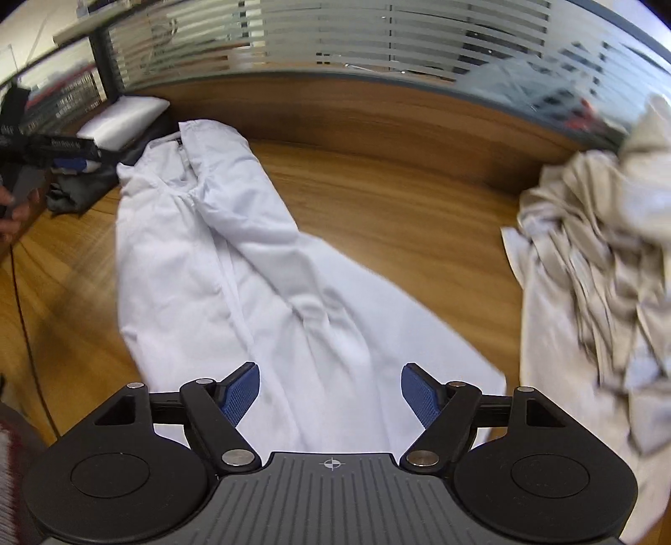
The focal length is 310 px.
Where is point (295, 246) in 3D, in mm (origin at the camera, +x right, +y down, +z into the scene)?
(-43, -46, 324)

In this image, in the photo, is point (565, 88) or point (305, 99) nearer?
point (565, 88)

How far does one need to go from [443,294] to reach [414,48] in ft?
1.114

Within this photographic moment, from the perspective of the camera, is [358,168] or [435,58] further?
[358,168]

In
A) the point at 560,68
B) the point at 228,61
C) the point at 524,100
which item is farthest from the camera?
the point at 228,61

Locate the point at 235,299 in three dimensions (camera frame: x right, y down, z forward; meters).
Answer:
(-0.104, 0.010, 0.312)

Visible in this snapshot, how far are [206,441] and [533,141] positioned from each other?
1.629 feet

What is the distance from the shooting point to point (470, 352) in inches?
10.26

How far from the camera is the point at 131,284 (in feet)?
1.033

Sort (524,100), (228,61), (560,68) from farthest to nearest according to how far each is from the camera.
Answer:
(228,61) > (524,100) > (560,68)

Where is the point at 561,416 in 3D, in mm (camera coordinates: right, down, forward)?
(61, 34, 64)

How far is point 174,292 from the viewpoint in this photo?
312mm

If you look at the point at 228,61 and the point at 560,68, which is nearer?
the point at 560,68

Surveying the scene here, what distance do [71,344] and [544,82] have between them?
2.364 ft

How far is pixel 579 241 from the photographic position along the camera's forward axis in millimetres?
294

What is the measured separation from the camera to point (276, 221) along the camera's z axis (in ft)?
1.191

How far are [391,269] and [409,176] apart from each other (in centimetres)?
19.2

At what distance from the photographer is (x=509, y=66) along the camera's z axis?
0.295 meters

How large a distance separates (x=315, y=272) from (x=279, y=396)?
12.0 cm

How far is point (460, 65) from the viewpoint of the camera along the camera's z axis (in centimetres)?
32.6

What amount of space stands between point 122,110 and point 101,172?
18.1cm

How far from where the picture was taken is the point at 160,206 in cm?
38.2

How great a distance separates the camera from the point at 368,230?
0.383m
